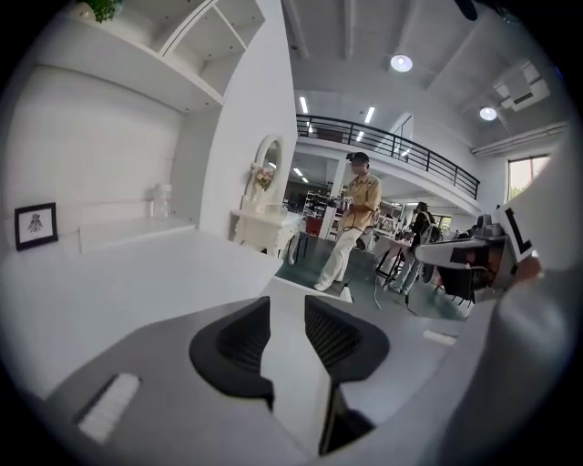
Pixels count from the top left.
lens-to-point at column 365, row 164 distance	1295 millimetres
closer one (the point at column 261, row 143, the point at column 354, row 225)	the point at column 261, row 143
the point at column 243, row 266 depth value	356 millimetres
